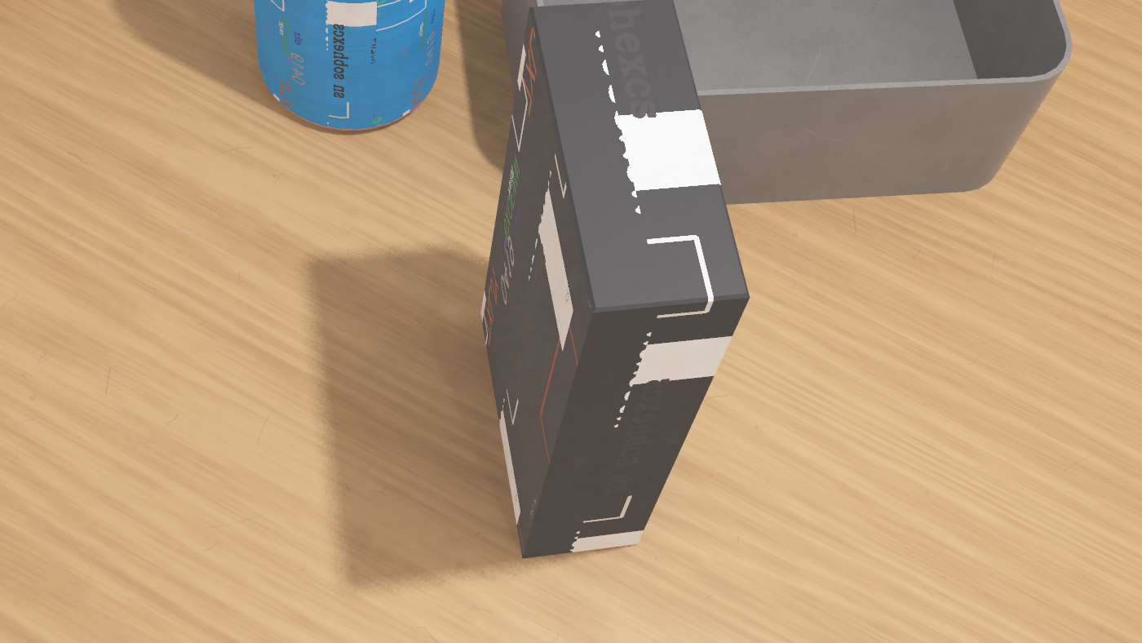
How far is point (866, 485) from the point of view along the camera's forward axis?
0.541 meters

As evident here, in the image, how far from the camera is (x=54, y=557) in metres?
0.495

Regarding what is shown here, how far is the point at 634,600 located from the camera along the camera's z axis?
51.2 centimetres

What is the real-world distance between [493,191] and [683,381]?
0.608 ft

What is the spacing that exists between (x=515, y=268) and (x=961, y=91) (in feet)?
0.578

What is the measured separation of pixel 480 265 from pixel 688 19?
5.44 inches

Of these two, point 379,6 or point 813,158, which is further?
point 813,158

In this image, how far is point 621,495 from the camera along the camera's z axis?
1.569 ft

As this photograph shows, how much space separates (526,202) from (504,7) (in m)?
0.186

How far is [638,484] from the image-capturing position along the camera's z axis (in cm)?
47.2

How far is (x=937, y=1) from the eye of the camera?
2.110 ft

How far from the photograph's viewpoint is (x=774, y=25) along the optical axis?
0.627 m

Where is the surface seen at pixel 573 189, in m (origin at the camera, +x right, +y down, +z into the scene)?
(0.001, -0.031, 0.384)

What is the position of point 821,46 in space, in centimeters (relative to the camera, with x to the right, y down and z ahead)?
(9.7, -10.7, 62.5)

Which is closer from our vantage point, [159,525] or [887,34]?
[159,525]

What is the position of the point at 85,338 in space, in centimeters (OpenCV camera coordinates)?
(-16.0, 0.6, 53.1)

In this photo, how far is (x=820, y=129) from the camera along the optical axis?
55.2 cm

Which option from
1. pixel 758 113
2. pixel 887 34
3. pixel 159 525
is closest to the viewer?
pixel 159 525

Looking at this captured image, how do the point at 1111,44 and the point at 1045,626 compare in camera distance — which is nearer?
the point at 1045,626

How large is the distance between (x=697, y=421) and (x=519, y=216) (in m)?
0.123

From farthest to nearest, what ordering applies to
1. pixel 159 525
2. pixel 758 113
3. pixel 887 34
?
pixel 887 34 > pixel 758 113 > pixel 159 525

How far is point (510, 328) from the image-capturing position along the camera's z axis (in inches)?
19.35

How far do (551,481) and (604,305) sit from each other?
10.1 cm
